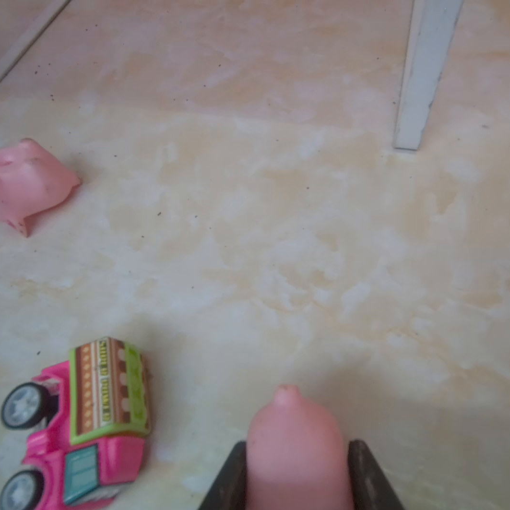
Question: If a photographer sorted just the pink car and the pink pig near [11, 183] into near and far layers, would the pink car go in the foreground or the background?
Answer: the foreground

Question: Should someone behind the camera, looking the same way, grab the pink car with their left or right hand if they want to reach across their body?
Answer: right

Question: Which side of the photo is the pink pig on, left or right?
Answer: left

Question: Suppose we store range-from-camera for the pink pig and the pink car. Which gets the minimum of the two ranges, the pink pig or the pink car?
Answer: the pink car

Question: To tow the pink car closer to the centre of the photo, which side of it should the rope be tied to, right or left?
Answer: right

